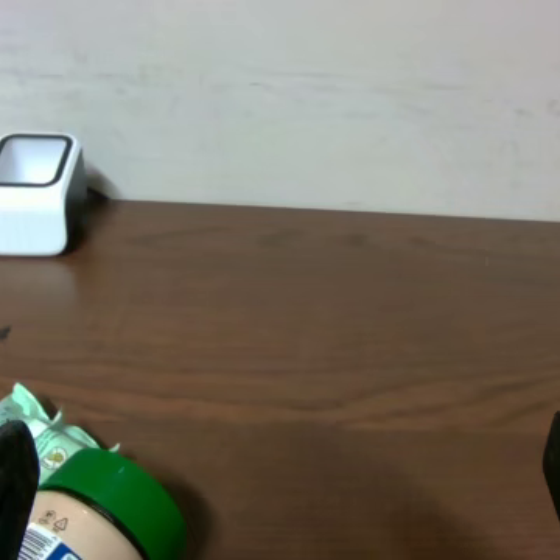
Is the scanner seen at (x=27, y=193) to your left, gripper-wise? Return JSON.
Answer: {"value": true}
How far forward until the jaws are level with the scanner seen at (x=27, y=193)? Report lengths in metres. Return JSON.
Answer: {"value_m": 0.375}
